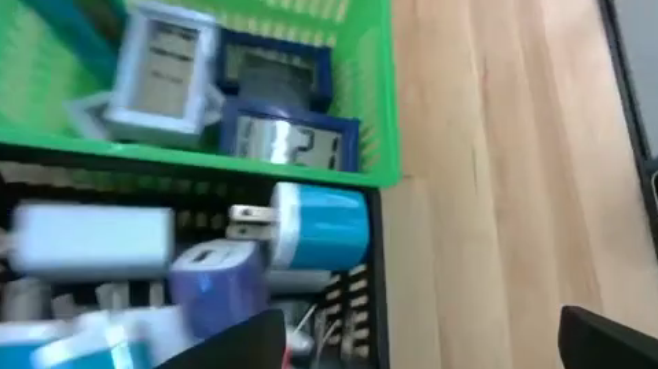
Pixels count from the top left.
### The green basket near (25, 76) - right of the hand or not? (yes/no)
no

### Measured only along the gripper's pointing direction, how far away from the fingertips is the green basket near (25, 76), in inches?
approx. 3.1 in

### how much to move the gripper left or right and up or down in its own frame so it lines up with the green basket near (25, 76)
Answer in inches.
5.7 in left / 2.3 in up

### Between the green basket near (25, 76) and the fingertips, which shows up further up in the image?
the green basket near (25, 76)

